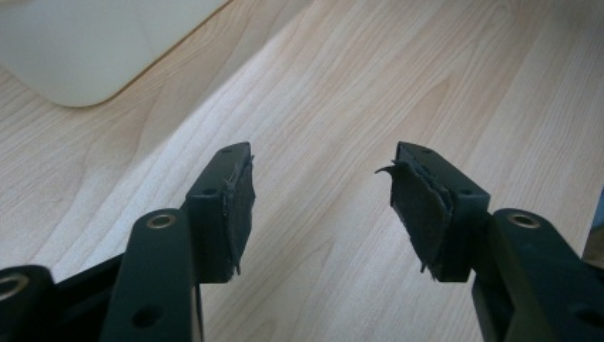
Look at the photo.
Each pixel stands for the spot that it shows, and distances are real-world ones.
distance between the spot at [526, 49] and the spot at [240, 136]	232 millimeters
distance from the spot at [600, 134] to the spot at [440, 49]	126 millimeters
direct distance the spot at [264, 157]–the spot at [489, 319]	134 millimeters
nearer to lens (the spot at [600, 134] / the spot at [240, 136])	The spot at [240, 136]
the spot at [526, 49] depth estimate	240 millimeters
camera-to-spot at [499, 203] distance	187 millimeters
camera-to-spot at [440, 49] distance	228 millimeters
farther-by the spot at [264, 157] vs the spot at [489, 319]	111 millimeters
